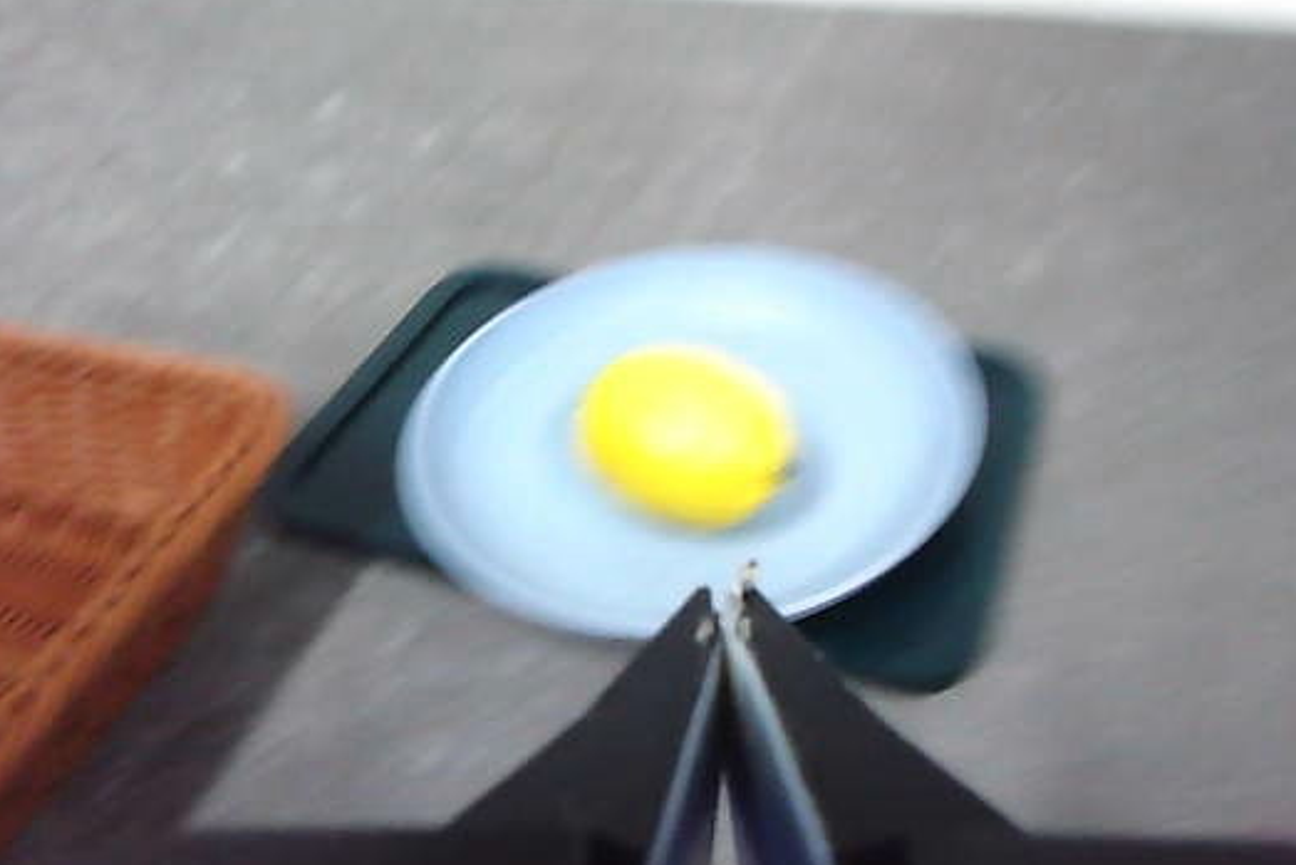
Operator: How wide do my fingers need to spread to hold the lemon?
Robot: A gripper closing on the lemon needs an opening of about 7.0cm.
Operator: Please compute the straight-line distance between the plate at (893,368) and the lemon at (685,437).
Robot: The vector from the plate to the lemon has a length of 10.8cm.
Operator: The plate vs the lemon, which is nearer the lens?
Robot: Comparing how far the plate and the lemon are from the camera, the nearer is the lemon.
